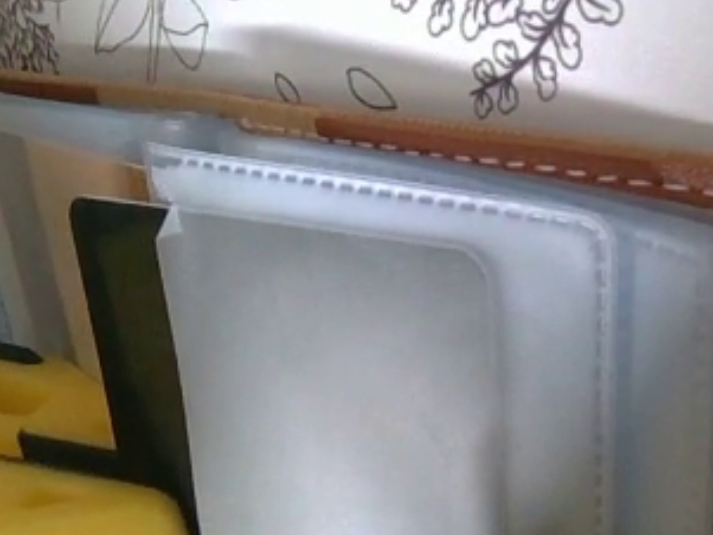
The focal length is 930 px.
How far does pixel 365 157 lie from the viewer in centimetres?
9.1

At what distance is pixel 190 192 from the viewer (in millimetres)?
98

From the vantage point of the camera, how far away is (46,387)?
5.28 inches

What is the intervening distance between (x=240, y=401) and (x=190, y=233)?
1.9 cm

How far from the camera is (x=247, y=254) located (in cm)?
9.6

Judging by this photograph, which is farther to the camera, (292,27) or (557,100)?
(292,27)

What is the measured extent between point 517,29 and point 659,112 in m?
0.01

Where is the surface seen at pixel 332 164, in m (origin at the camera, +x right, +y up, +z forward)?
(-0.002, 0.010, 0.090)

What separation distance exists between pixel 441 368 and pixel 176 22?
0.06 metres

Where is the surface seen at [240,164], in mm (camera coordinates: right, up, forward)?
(-11, 10, 93)

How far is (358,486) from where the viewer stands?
0.10 metres

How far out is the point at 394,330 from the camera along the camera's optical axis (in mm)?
87

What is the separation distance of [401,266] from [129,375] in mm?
47

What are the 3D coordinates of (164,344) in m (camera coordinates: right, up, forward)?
(-0.021, -0.009, 0.109)

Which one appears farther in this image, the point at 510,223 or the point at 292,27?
the point at 292,27

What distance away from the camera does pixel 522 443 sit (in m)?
0.08

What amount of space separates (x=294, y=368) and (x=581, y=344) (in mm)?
34

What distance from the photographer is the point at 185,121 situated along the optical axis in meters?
0.11

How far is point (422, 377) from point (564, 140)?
25 millimetres

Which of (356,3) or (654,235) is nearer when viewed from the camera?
(654,235)

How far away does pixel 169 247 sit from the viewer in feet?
0.34
